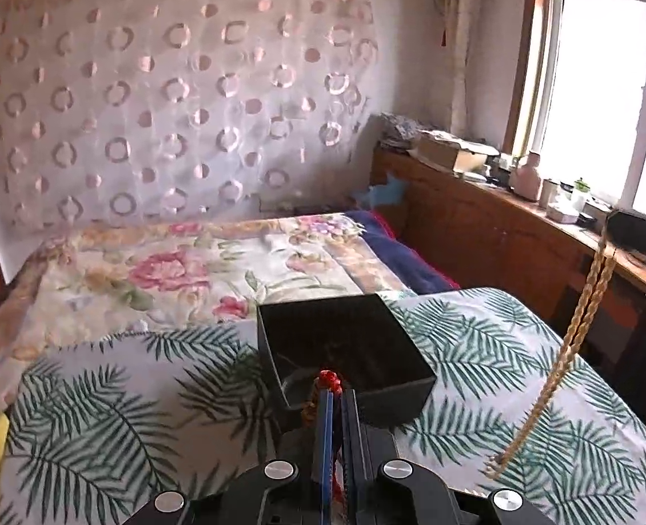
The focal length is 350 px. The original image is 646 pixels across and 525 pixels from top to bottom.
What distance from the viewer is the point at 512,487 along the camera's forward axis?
22.3 cm

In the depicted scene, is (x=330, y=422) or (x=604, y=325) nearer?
(x=330, y=422)

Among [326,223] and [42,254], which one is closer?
[42,254]

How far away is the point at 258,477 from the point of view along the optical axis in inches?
2.72

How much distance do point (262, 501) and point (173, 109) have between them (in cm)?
203.6

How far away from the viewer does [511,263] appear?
141.8 cm

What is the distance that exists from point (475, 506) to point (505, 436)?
0.275 metres

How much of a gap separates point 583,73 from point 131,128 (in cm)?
250.4

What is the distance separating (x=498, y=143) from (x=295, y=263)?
151.3 centimetres

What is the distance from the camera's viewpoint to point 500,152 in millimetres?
1826

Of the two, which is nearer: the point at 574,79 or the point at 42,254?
the point at 42,254

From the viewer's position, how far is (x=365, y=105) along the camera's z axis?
83.10 inches

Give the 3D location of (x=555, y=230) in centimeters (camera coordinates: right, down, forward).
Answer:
(92.8, -16.1, 119.5)

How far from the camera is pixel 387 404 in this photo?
259 mm

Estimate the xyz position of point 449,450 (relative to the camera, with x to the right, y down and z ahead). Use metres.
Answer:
(0.109, 0.160, 0.258)

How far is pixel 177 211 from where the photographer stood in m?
1.962

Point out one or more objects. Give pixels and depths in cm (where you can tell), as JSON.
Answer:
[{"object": "necklace", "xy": [561, 359]}, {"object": "floral quilt", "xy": [178, 267], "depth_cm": 106.6}, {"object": "black open box", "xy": [398, 367], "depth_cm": 31.8}, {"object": "leaf-print cloth", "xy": [109, 410], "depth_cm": 25.8}, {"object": "red cord bracelet", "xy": [327, 379]}]

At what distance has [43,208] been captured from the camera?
5.105ft
